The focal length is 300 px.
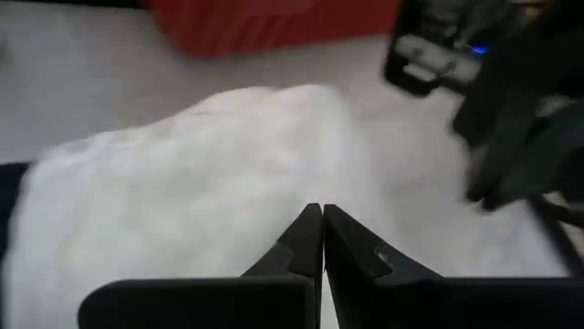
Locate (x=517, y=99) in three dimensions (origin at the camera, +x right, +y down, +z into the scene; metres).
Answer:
(0.102, -0.031, 0.133)

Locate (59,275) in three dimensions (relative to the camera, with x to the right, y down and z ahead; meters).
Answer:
(-0.125, 0.058, 0.156)

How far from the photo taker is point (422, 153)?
525 mm

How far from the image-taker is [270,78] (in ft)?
1.318

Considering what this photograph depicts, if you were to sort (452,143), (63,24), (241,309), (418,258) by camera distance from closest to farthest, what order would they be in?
(241,309) < (63,24) < (418,258) < (452,143)

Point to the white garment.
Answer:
(228, 174)

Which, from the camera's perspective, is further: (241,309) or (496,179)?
(496,179)

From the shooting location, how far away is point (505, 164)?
125 millimetres

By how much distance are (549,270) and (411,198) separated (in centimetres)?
40.7

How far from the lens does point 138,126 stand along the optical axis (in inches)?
11.14

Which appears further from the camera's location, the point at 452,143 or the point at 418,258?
the point at 452,143

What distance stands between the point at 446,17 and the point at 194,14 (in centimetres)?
21.1

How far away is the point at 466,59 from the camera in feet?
0.551

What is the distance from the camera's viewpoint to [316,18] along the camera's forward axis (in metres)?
0.366

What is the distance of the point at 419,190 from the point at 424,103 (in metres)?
0.214

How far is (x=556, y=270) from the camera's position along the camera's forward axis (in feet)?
2.029

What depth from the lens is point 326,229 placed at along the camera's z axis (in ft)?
0.296
